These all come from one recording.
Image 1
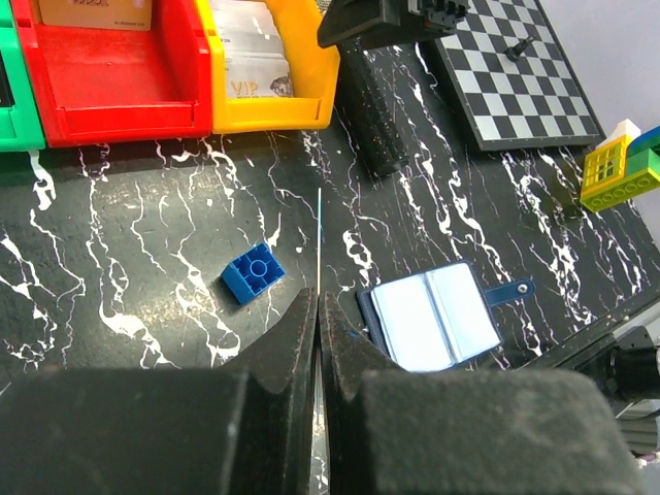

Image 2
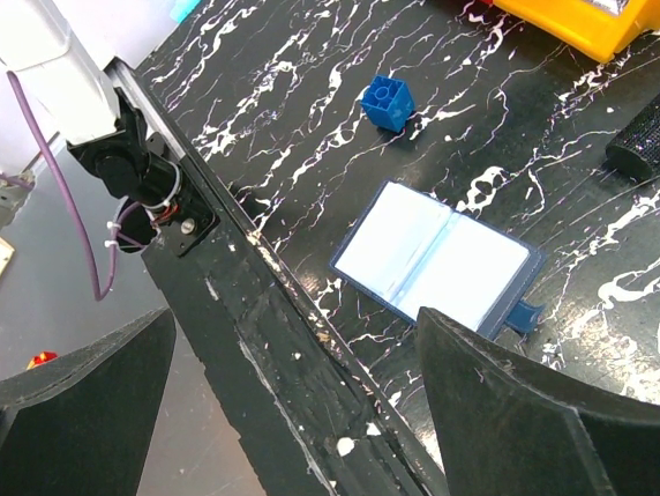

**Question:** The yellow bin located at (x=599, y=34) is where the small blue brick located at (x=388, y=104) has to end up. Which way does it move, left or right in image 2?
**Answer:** Right

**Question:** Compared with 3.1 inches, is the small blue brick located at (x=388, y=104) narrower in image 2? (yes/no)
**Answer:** Yes

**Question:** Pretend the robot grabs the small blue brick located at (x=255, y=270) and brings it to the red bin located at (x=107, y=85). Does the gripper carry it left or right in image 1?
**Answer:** Left

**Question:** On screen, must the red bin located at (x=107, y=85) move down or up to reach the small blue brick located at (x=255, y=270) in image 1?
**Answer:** Down

